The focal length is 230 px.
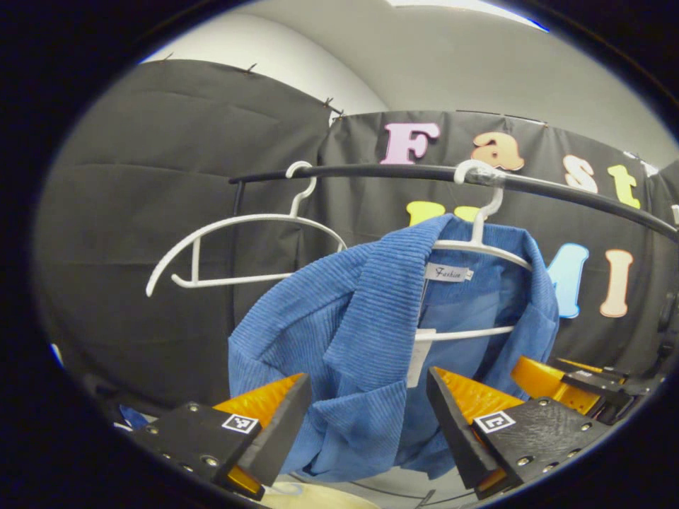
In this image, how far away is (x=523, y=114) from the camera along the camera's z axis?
1415mm

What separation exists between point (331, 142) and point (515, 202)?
105.3 centimetres

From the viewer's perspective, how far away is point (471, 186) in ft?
2.729

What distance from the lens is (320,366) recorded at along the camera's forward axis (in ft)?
0.595

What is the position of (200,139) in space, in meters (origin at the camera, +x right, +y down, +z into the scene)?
(-0.630, -0.561, 0.721)

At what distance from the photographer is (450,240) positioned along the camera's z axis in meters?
0.193

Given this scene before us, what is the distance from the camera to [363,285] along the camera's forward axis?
0.168 meters

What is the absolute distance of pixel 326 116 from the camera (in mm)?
1231

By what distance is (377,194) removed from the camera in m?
1.043

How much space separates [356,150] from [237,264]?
897 mm

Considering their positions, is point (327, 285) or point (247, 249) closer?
point (327, 285)

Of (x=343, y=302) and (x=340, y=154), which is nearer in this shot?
(x=343, y=302)

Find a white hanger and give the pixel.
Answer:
(478, 245)

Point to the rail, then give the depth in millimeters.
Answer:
[552, 188], 144 millimeters

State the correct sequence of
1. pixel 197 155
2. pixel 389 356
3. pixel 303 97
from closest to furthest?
pixel 389 356 → pixel 197 155 → pixel 303 97

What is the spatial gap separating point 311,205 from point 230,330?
2.795 feet

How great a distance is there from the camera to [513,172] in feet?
2.406

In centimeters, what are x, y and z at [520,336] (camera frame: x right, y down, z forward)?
(18.7, 10.0, 16.6)

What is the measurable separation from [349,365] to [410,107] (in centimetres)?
310.8
